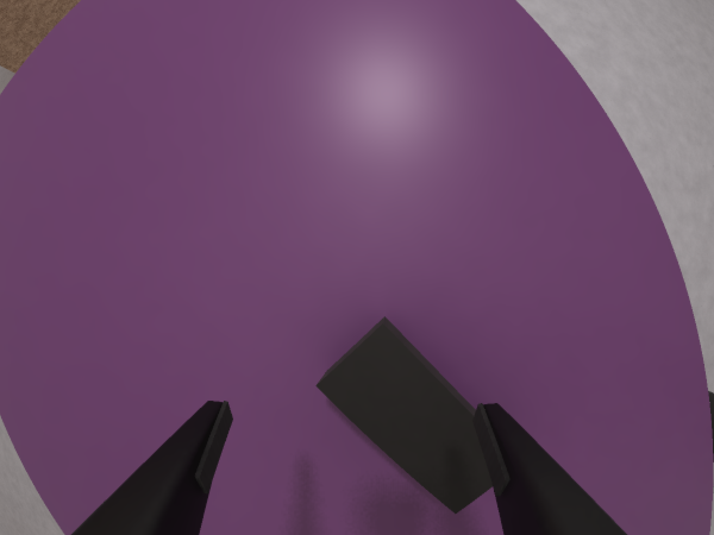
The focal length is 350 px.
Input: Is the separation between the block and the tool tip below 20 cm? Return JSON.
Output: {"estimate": true}
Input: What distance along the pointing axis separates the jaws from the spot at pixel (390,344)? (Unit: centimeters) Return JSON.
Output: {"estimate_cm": 6.7}
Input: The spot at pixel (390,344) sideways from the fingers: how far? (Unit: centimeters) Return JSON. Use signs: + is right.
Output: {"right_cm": 1.9}
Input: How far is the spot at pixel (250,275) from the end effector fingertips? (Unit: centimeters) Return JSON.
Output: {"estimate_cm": 13.6}
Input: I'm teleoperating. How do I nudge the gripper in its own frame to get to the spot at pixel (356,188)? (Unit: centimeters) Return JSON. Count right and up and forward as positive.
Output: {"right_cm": 0.1, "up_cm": 4.5, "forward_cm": 13.4}
